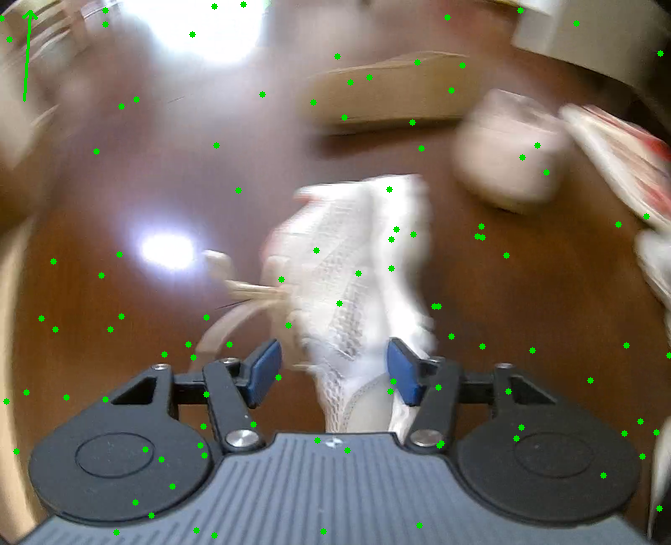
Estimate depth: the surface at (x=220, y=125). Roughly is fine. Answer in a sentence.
Seen from the camera, the surface at (x=220, y=125) lies at a depth of 0.36 m.

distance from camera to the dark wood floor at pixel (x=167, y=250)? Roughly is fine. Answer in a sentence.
In camera coordinates, the dark wood floor at pixel (x=167, y=250) has a depth of 0.28 m.

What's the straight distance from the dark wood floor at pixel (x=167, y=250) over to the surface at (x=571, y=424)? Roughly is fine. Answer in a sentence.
The straight-line distance between the dark wood floor at pixel (x=167, y=250) and the surface at (x=571, y=424) is 0.32 m.

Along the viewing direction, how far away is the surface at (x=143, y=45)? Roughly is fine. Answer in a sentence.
The distance between the lens and the surface at (x=143, y=45) is 0.55 m.

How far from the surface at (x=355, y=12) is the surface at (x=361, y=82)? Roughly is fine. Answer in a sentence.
The real-world distance between the surface at (x=361, y=82) and the surface at (x=355, y=12) is approximately 0.53 m.

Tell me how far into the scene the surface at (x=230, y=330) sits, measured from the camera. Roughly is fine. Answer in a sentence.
The surface at (x=230, y=330) is at a depth of 0.25 m.

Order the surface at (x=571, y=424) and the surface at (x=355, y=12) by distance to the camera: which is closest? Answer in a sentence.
Between the surface at (x=571, y=424) and the surface at (x=355, y=12), the one closer to the camera is the surface at (x=571, y=424).

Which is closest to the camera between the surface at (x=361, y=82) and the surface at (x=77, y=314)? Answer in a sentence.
Between the surface at (x=77, y=314) and the surface at (x=361, y=82), the nearer to the camera turns out to be the surface at (x=77, y=314).

